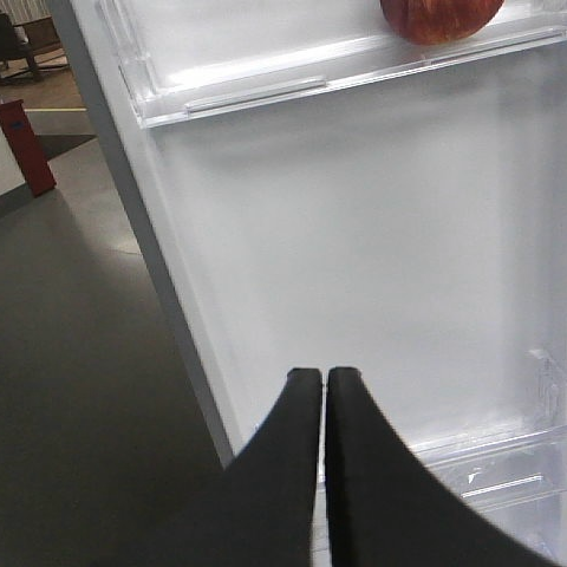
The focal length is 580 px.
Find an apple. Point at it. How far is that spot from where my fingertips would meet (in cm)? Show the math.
Where the fingertips would meet: pixel (320, 415), depth: about 12.0 cm
Apple: pixel (440, 18), depth: about 31.0 cm
Forward = object depth - fingertip depth = 31.0 - 12.0 = 19.0 cm
Right of the fingertips: about 6.3 cm
Down from the fingertips: about -16.3 cm
Straight-line distance = sqrt(forward^2 + right^2 + down^2) = sqrt(19.0^2 + 6.3^2 + (-16.3)^2) = 25.8 cm
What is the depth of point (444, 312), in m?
0.47
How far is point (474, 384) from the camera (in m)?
0.51
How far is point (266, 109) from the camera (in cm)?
36.1
